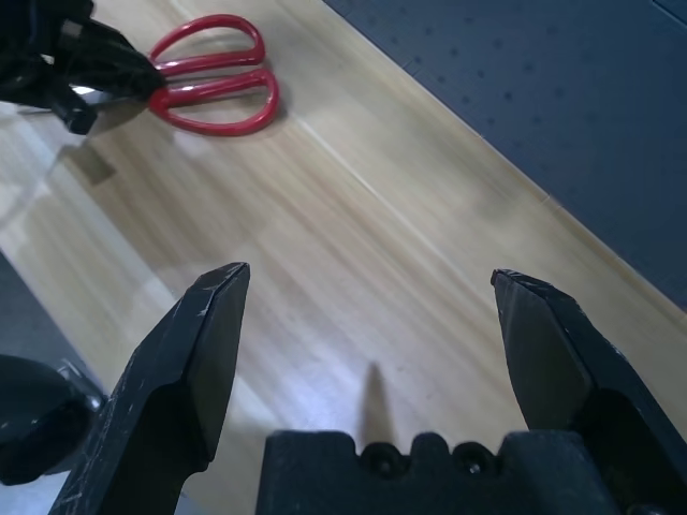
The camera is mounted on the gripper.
1. In terms of distance to the camera, which is greater: the spot at pixel (88, 319) or the spot at pixel (145, 377)?
I'd go with the spot at pixel (88, 319).
2. Can you tell if the spot at pixel (27, 69) is more than 3.5 in away from the camera? Yes or no?
yes
3. What is the distance between the camera and the spot at pixel (396, 25)? Measure in inches.
I'd say 12.1 in.
4. How much further away from here is the spot at pixel (125, 120) than the spot at pixel (514, 326)? Measure in inches.
6.6 in more distance.
5. Please report the distance between the lens and the spot at pixel (199, 367). Measure in inches.
It's about 3.3 in away.
